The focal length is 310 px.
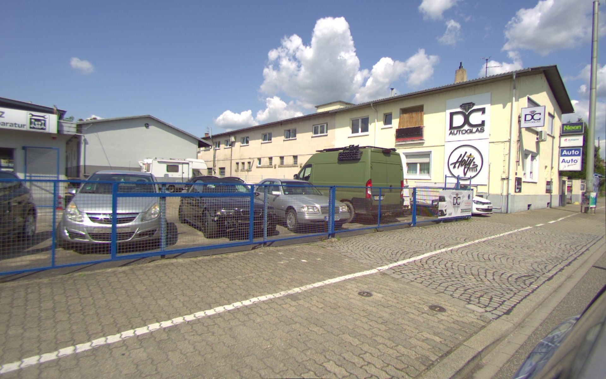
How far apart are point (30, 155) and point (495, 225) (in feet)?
55.0

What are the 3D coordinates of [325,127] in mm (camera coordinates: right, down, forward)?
(2385, -5003, 27755)

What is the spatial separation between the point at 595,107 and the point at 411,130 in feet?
33.9

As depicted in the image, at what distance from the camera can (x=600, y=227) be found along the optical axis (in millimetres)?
12273

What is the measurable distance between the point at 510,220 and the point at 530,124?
641 cm

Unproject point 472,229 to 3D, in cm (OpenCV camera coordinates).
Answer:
(556, 135, 1006)

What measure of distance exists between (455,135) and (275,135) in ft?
61.8

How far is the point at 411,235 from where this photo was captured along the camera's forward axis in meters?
8.59

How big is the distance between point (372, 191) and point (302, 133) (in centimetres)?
2045

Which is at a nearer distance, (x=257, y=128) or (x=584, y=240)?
(x=584, y=240)

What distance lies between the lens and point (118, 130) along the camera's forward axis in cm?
2988

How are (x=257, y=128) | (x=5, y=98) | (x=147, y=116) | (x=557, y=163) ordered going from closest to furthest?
(x=557, y=163) → (x=147, y=116) → (x=257, y=128) → (x=5, y=98)

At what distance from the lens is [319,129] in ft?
93.0

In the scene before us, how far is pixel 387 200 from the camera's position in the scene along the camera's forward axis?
10654 millimetres

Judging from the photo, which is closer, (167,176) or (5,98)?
(167,176)

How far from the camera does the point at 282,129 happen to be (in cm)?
3230

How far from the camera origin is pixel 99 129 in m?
28.9

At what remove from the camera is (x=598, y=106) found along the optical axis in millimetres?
18467

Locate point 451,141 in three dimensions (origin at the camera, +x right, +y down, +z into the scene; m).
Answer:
(9.36, -2.66, 19.24)

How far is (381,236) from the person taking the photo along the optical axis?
8.23 meters

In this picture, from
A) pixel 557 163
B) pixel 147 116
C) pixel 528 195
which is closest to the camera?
pixel 528 195

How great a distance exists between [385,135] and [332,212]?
16691 millimetres

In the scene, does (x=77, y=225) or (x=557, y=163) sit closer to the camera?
(x=77, y=225)
